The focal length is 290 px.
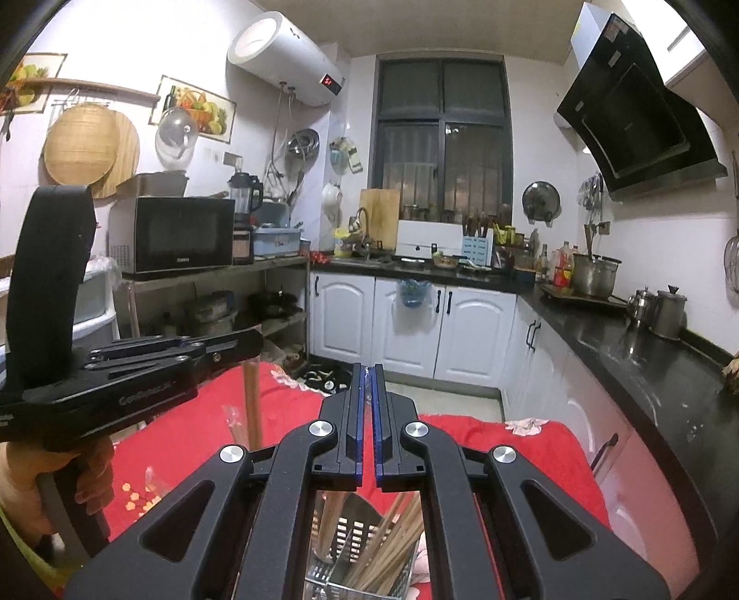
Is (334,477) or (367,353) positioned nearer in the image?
(334,477)

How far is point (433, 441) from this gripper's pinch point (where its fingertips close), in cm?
5.9

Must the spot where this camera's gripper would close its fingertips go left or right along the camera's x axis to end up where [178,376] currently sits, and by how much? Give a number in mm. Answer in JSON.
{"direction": "left", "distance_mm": 78}

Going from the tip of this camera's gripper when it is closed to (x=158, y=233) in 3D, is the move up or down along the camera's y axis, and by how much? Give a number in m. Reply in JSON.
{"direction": "up", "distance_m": 0.271}

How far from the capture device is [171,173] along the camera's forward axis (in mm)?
752

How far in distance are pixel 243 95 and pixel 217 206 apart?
1.060m

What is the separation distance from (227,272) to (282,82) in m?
1.307

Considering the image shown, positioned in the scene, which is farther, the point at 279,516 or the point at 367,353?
the point at 367,353

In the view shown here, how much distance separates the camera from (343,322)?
1.789 m

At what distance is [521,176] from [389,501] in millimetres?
2142

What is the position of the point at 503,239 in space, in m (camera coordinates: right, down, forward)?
(0.950, -0.441, 1.789)

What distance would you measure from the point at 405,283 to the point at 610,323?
3.524 ft

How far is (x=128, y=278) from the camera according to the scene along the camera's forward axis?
0.704 m

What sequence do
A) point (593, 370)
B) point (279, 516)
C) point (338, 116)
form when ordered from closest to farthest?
point (279, 516)
point (593, 370)
point (338, 116)

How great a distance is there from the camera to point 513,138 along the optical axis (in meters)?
1.671

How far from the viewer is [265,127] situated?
157.1 cm

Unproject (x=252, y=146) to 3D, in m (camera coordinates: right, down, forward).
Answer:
(-0.738, -1.011, 1.528)

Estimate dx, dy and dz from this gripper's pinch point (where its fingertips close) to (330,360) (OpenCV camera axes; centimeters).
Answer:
(-25.2, 35.2, 176.2)

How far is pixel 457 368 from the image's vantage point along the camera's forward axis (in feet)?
5.284

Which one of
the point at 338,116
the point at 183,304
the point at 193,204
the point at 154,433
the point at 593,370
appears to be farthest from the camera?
the point at 338,116

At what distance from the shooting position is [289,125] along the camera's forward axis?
175.3 cm

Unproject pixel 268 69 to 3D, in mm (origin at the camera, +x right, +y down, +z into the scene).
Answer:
(-582, -1377, 1167)

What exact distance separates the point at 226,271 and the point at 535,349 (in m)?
1.312

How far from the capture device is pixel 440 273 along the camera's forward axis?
157.0cm

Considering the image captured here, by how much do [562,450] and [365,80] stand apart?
274.6 cm

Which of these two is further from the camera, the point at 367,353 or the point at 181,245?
the point at 367,353

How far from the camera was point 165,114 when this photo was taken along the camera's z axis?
2.885 ft
